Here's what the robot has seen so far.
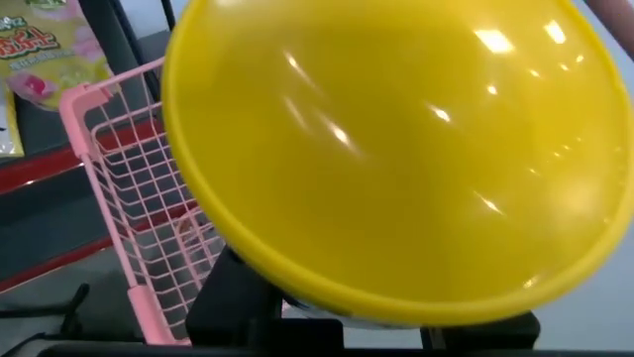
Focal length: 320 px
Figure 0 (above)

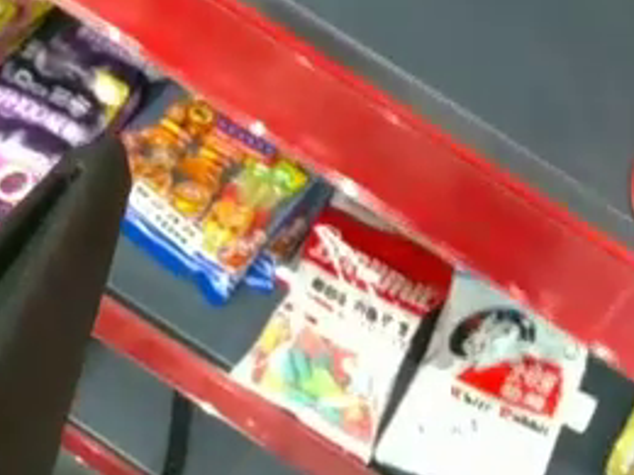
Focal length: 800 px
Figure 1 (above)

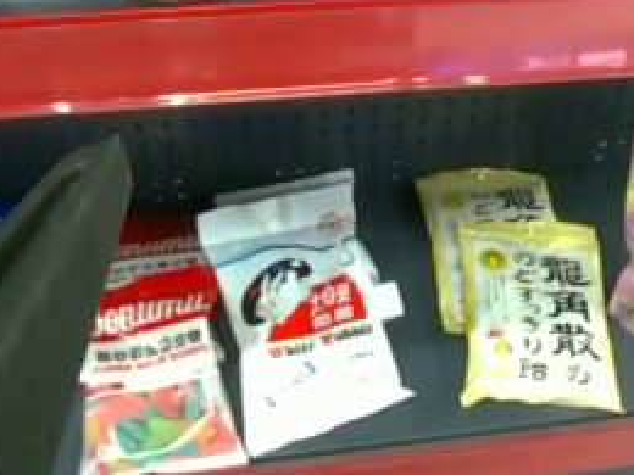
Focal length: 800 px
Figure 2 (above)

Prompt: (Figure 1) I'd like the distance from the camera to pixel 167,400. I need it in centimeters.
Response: Roughly 103.8 centimeters from the viewpoint.

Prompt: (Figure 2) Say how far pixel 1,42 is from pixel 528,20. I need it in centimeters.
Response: That's roughly 21.9 centimeters.

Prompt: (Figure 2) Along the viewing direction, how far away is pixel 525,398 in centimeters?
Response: It's about 66.4 centimeters away.

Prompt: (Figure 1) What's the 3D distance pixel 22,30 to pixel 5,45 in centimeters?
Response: I get 2.0 centimeters.

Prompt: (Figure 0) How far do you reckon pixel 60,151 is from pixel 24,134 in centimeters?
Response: Straight line: 5.5 centimeters.

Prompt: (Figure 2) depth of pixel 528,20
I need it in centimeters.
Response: Around 34.2 centimeters.

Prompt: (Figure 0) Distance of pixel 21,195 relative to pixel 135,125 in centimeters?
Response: Approximately 54.8 centimeters.

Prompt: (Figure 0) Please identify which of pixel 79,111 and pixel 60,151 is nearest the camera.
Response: Pretty sure it's pixel 79,111.

